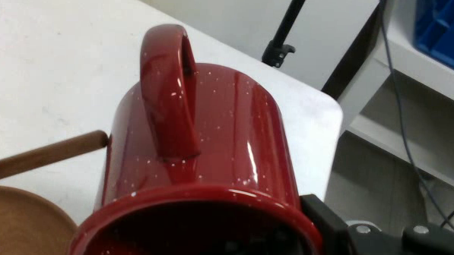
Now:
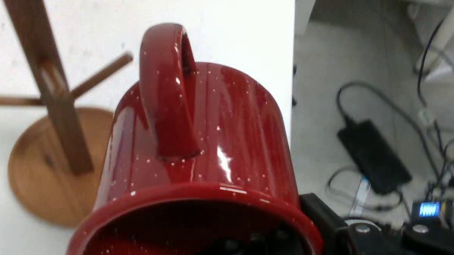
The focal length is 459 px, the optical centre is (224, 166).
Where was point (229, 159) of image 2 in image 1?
moved
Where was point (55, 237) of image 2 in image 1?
out of view
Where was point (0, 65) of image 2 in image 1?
out of view
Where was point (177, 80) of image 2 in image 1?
moved
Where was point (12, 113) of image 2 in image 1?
out of view
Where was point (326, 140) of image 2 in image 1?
out of view
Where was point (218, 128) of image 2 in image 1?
moved
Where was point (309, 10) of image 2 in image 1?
hidden
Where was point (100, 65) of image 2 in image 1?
[79, 133]
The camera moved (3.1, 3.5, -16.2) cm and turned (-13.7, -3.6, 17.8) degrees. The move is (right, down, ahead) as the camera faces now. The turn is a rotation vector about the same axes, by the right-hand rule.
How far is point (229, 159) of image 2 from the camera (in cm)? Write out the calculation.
Match in image 1: it moved, so can't triangulate
Estimated depth ≈ 14.9 cm
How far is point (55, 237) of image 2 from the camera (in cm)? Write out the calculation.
Match in image 1: out of view, so can't triangulate
Estimated depth ≈ 47.2 cm
